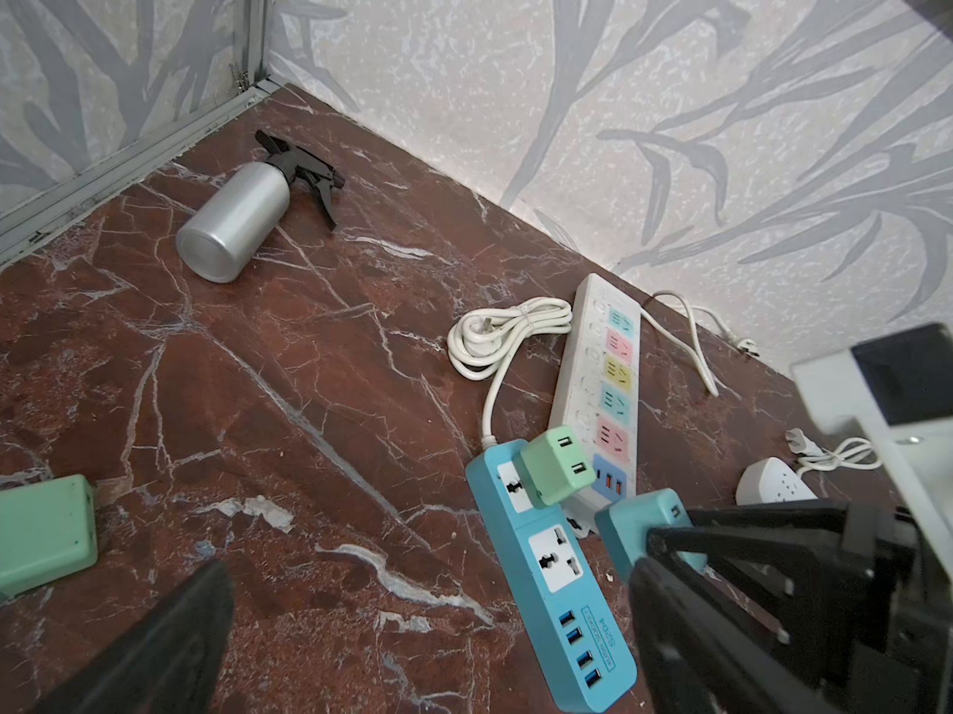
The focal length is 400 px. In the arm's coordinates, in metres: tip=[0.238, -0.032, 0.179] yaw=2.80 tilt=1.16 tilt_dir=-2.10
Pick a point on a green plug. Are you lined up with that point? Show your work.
Green plug: at (549, 462)
Spot straight below the gripper: (299, 646)
Gap right in the image ≈ 0.137 m
Gap up in the image ≈ 0.094 m
Image right, in the arm's axes = (cos(yaw), sin(yaw)) = (cos(2.80), sin(2.80)) = (-0.942, 0.335)
Image up, in the arm's axes = (-sin(yaw), cos(yaw)) = (-0.335, -0.942)
Move = gap right · image right + gap up · image up = 0.137 · (-0.942, 0.335) + 0.094 · (-0.335, -0.942) = (-0.161, -0.043) m
Goal = tip + move = (0.238, -0.032) + (-0.161, -0.043) = (0.077, -0.075) m
Distance to move = √((-0.161)² + (-0.043)²) = 0.167 m
Lined up (within 0.02 m)? 0.167 ≥ 0.02, so no
